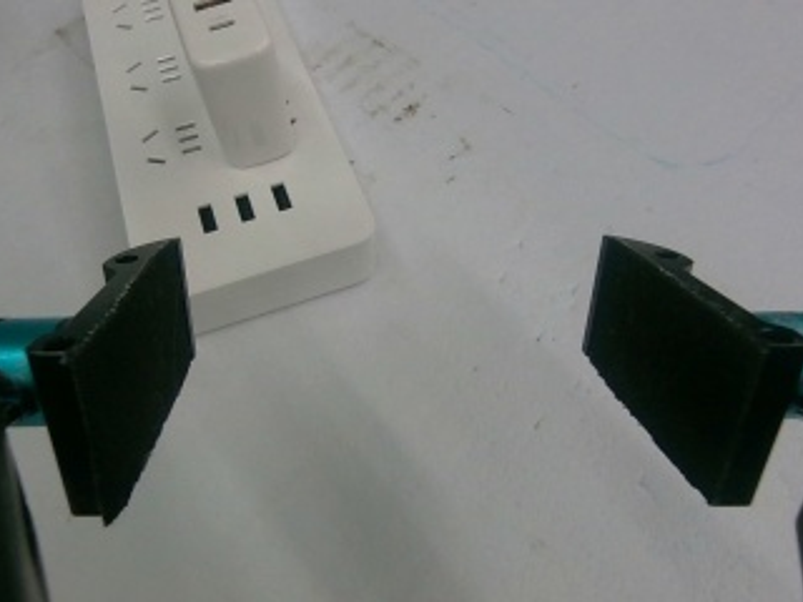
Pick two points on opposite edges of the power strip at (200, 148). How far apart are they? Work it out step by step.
True size ≈ 8.4 cm
Edges: (116, 175), (322, 110)
Size in the image = √((322 − 116)² + (175 − 110)²) = 216 px
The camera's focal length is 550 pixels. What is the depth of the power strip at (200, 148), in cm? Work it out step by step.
Depth = focal length × true size / size in the image = 550 × 8.4 / 216 = 21.4 cm
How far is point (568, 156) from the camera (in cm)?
24.7
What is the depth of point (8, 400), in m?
0.077
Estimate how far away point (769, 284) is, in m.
0.216
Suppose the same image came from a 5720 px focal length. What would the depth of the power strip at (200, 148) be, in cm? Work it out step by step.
Depth = focal length × true size / size in the image = 5720 × 8.4 / 216 = 222.4 cm
